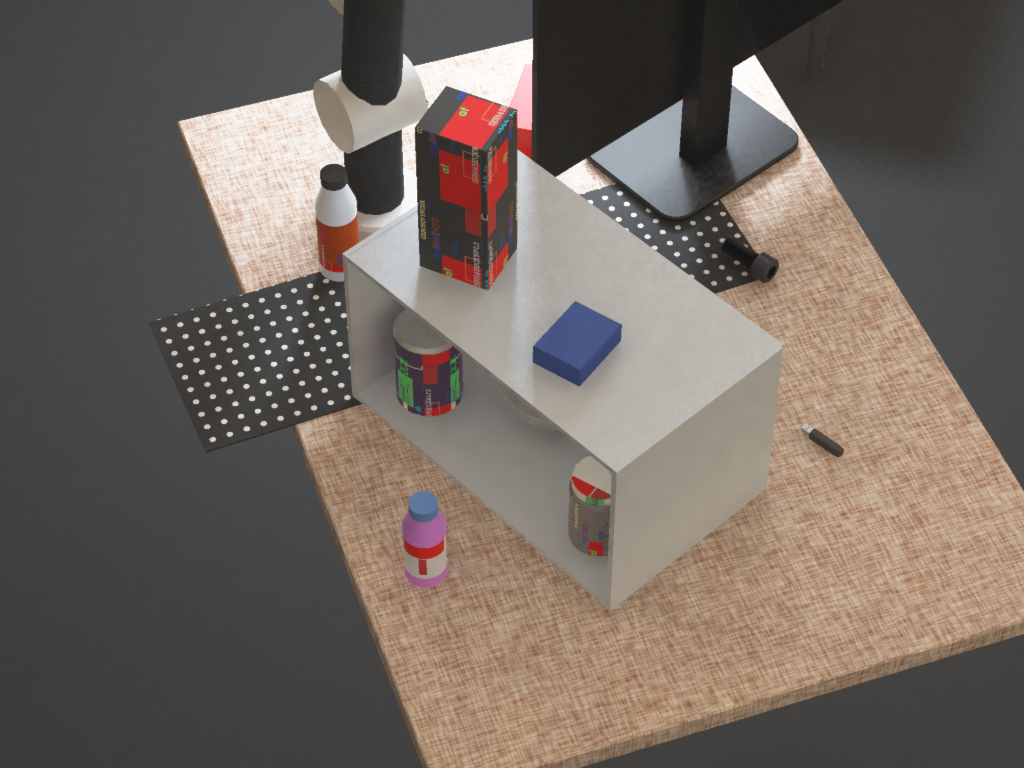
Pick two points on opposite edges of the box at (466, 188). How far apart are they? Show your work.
Real span ≈ 10.1 cm
Opposite edges: (417, 188), (516, 188)
Span in pixels = 516 − 417 = 99 px
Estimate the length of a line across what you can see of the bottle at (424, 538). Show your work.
Real span ≈ 4.4 cm
Opposite edges: (403, 540), (446, 538)
Span in pixels = √((446 − 403)² + (540 − 538)²) = 43 px
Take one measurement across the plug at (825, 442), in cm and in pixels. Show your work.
Real span ≈ 5.3 cm
Opposite edges: (802, 427), (842, 454)
Span in pixels = √((842 − 802)² + (454 − 427)²) = 48 px
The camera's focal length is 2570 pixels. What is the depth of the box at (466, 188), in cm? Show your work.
Depth = focal length × real span / span in pixels = 2570 × 10.1 / 99 = 262.2 cm
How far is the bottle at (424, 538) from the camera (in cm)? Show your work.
Depth = focal length × real span / span in pixels = 2570 × 4.4 / 43 = 263.0 cm
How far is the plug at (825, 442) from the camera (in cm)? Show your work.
Depth = focal length × real span / span in pixels = 2570 × 5.3 / 48 = 283.8 cm
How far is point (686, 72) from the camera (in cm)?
296.4
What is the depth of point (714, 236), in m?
2.994
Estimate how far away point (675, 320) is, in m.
2.602
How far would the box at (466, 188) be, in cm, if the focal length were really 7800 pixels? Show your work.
Depth = focal length × real span / span in pixels = 7800 × 10.1 / 99 = 795.8 cm
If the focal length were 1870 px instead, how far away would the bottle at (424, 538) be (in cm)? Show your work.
Depth = focal length × real span / span in pixels = 1870 × 4.4 / 43 = 191.3 cm
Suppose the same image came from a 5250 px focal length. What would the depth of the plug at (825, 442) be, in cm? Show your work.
Depth = focal length × real span / span in pixels = 5250 × 5.3 / 48 = 579.7 cm
